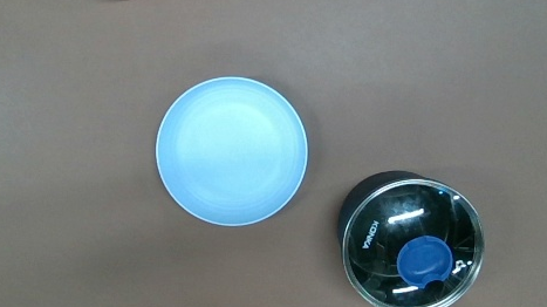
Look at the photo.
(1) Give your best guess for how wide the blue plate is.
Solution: Somewhere near 20 cm.
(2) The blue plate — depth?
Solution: That's 61 cm.
